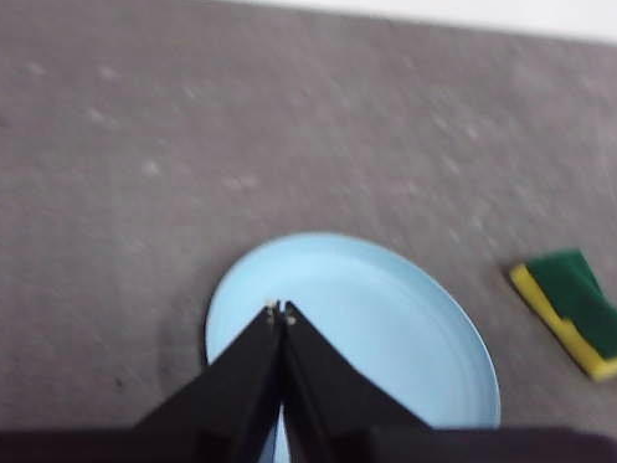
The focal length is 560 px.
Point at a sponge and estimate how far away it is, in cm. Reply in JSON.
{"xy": [586, 310], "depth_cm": 44.3}
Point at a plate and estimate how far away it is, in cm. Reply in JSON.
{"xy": [381, 338], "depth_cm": 41.5}
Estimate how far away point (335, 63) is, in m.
0.706
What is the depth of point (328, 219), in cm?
49.8
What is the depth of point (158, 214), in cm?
44.8
